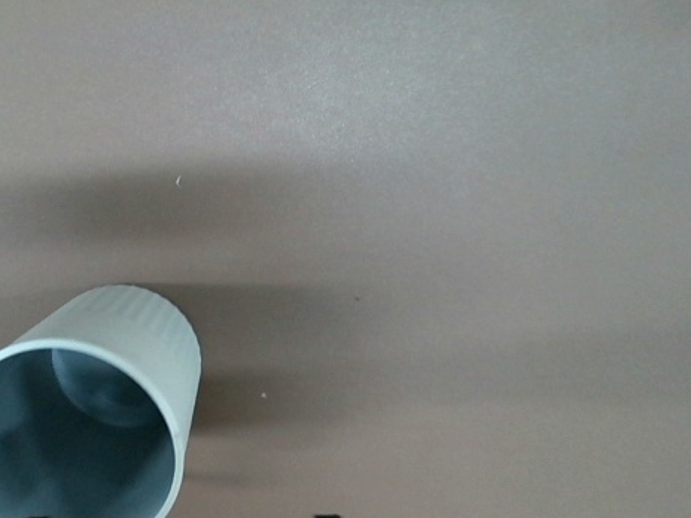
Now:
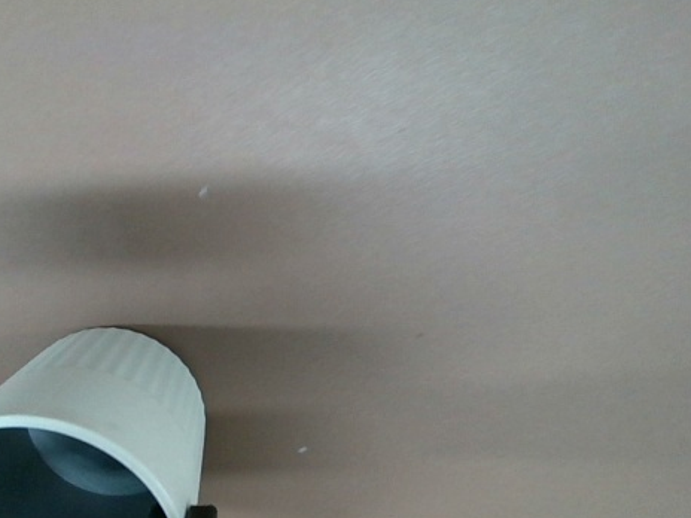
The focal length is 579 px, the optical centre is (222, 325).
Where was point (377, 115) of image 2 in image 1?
[325, 111]
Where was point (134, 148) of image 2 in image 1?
[124, 141]
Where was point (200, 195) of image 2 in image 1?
[180, 180]
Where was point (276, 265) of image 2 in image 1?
[245, 238]
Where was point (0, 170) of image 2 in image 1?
[11, 161]
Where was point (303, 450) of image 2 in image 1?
[272, 393]
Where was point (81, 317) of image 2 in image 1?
[82, 285]
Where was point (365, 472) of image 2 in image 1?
[324, 411]
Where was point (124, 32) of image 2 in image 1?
[113, 43]
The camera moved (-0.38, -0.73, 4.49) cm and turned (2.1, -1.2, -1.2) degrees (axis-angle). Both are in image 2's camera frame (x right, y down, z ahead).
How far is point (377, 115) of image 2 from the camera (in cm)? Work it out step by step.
Same point in image 1: (325, 111)
Lens distortion: small
With the camera's turn undone = (325, 111) rotated by (-2.1, 1.2, 1.2) degrees = (340, 136)
Shift in x = 340 - 377 = -37 px
Pixels from centre = 340 - 222 = 118 px
Depth = (focal length * move right - pixels from centre * move ahead) / shift = (579 * (-0.38) - 118 * 4.49) / (-37) = (-220.02 - 529.82) / (-37) = -749.84 / (-37) = 20.3 cm
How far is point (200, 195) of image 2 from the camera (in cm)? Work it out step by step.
Same point in image 1: (180, 180)
Lens distortion: small
With the camera's turn undone = (180, 180) rotated by (-2.1, 1.2, 1.2) degrees = (195, 202)
Shift in y = 202 - 195 = 7 px, too small to triangulate
Estimated depth ≈ 21.8 cm
